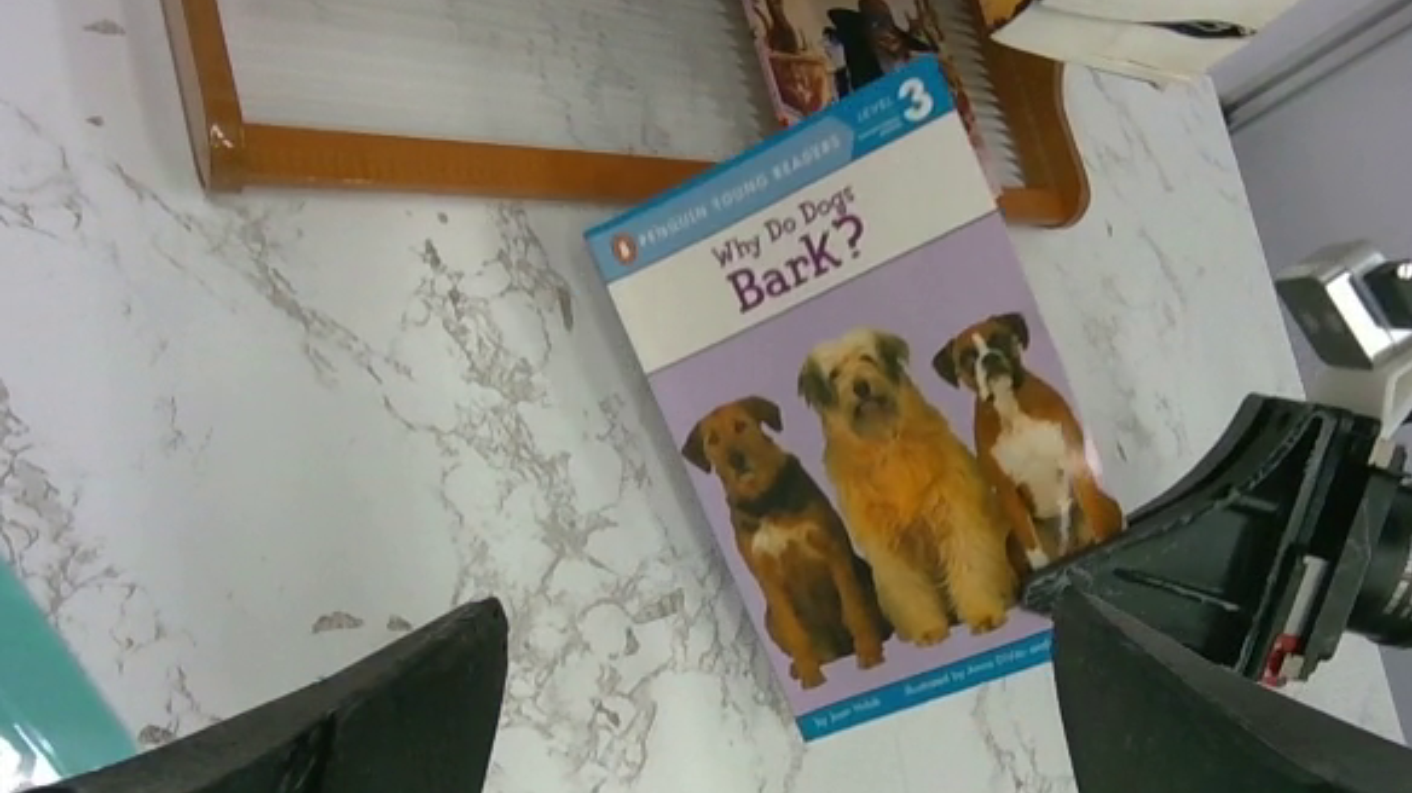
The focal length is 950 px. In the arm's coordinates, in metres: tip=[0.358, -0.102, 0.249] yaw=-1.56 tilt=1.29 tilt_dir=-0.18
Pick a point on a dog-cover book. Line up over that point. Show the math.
Dog-cover book: at (825, 303)
Going straight down, the gripper lands at: (428, 749)
Gap right in the image ≈ 0.102 m
Gap up in the image ≈ 0.160 m
Image right, in the arm's axes = (cos(yaw), sin(yaw)) = (cos(-1.56), sin(-1.56)) = (0.011, -1.000)
Image up, in the arm's axes = (-sin(yaw), cos(yaw)) = (1.000, 0.011)
Move = gap right · image right + gap up · image up = 0.102 · (0.011, -1.000) + 0.160 · (1.000, 0.011) = (0.161, -0.100) m
Goal = tip + move = (0.358, -0.102) + (0.161, -0.100) = (0.519, -0.202) m
Distance to move = √(0.161² + (-0.100)²) = 0.190 m
Lined up to begin with (within 0.02 m)? 0.190 ≥ 0.02, so no
